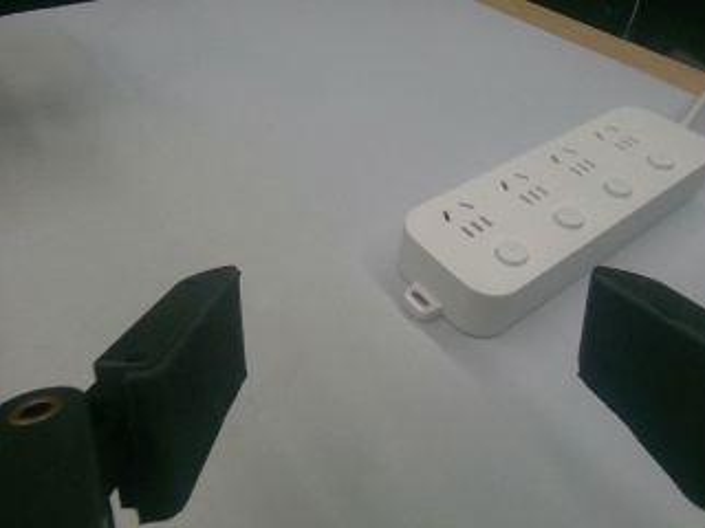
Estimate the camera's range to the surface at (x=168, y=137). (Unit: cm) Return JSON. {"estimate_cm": 33.0}
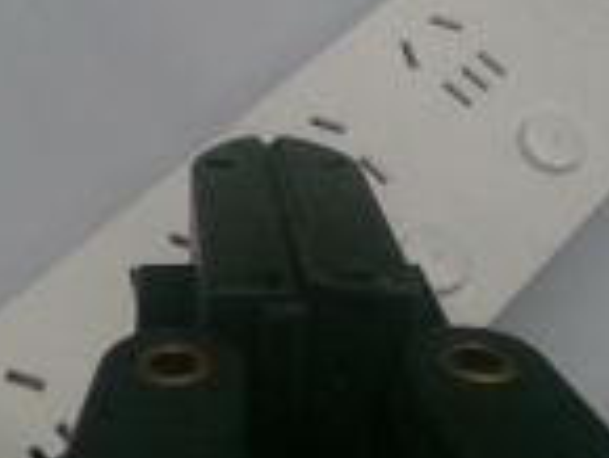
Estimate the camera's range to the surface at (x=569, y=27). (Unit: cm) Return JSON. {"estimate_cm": 22.3}
